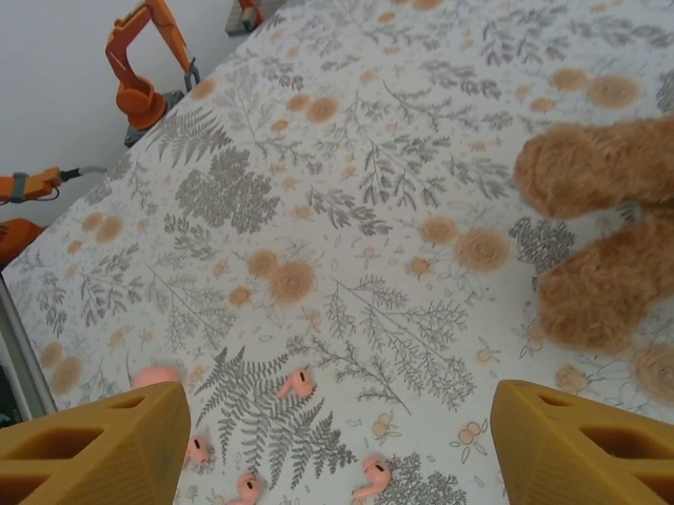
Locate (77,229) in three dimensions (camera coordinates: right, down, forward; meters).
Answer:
(-0.346, -0.029, 0.546)

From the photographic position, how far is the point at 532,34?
438 mm

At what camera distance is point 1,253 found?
0.617 m

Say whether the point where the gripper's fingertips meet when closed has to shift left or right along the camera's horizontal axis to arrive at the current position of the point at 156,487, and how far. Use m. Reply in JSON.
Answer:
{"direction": "left", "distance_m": 0.036}

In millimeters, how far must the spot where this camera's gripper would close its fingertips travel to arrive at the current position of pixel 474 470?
233

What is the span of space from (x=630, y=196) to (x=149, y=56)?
0.648m

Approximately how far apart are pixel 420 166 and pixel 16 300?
1.712 feet

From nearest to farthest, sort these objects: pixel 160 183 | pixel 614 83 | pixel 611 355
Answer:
pixel 611 355, pixel 614 83, pixel 160 183

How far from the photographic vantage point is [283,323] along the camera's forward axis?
37.6 centimetres

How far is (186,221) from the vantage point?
0.482 metres

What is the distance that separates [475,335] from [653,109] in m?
0.251

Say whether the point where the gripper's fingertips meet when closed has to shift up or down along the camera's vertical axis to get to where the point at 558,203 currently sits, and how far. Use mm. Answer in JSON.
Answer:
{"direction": "up", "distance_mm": 64}

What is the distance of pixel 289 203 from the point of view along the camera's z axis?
17.39 inches

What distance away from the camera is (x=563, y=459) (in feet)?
0.217

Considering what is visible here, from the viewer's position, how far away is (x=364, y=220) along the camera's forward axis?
0.399 m

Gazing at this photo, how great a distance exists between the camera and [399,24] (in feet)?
1.700

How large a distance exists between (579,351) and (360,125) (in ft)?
1.007

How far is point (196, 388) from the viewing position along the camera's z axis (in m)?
0.375

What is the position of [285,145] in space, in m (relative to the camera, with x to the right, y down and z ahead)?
(-0.061, -0.124, 0.485)

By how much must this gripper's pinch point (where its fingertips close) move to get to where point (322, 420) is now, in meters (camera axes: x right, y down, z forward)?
(-0.013, 0.098, 0.231)

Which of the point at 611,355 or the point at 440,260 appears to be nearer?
the point at 611,355

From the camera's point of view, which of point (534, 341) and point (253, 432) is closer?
point (534, 341)

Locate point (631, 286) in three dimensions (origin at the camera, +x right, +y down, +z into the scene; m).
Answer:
(0.175, 0.021, 0.245)

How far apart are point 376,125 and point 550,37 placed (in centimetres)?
20.0

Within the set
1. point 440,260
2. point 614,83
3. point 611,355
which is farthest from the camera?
point 614,83

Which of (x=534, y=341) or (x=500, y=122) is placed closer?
(x=534, y=341)

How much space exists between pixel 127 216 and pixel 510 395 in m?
0.537
